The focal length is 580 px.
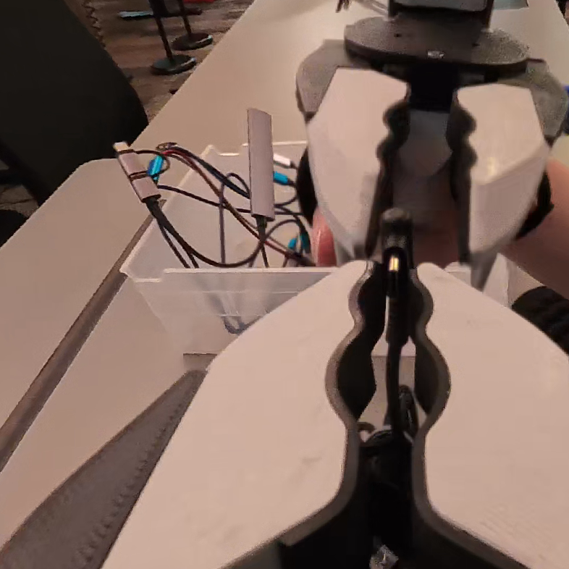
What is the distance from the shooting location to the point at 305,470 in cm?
7.7

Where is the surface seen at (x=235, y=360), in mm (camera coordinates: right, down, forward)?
(-7, 13, 100)

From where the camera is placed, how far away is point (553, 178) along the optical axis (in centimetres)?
33.6

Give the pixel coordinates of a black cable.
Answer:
(392, 336)

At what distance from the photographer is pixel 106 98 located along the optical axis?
124.1 centimetres

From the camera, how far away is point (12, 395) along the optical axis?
0.54m

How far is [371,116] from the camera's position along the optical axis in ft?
0.59

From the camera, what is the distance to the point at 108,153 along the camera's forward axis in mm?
1184

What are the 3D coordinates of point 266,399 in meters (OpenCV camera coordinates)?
(-0.002, 0.018, 0.090)

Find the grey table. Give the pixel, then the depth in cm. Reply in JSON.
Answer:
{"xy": [5, 366], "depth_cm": 57.5}

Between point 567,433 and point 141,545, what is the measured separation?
0.06m

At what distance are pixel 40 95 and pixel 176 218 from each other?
633 millimetres

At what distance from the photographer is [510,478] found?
70 millimetres

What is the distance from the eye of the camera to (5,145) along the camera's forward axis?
3.149 ft
